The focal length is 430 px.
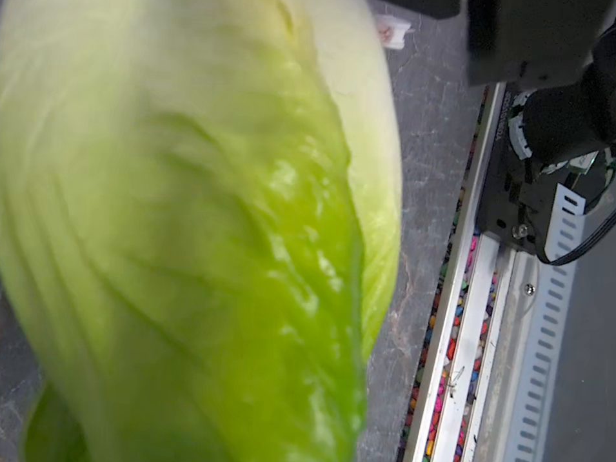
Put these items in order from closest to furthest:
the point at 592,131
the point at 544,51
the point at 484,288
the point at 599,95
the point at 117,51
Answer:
the point at 117,51, the point at 544,51, the point at 599,95, the point at 592,131, the point at 484,288

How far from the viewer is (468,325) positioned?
38.6 centimetres

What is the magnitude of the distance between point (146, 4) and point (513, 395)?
418mm

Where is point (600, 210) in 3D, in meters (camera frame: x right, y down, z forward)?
(0.274, -0.014, 0.474)

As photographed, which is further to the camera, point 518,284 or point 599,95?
point 518,284

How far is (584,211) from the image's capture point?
46.3 cm

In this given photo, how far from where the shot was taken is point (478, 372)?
38.5cm

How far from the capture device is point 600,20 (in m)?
0.103

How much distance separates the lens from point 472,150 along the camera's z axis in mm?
412

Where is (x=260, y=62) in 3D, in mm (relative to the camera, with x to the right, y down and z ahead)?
(-8, -24, 70)

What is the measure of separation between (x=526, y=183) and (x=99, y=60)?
40.7 centimetres

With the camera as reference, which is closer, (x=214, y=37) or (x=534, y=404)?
(x=214, y=37)

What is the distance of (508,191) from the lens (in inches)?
16.23

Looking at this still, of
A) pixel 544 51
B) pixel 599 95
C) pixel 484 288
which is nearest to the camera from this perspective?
pixel 544 51

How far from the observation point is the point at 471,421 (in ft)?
1.231

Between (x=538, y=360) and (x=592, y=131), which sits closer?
(x=592, y=131)

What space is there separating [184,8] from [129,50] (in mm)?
11

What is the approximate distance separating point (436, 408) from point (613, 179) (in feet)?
0.919

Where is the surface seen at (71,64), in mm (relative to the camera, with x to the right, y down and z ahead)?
(-39, -25, 68)

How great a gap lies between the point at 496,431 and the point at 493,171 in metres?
0.207

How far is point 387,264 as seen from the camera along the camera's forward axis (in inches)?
3.75

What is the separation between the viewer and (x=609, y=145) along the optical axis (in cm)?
36.2

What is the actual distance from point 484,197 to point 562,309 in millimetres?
130
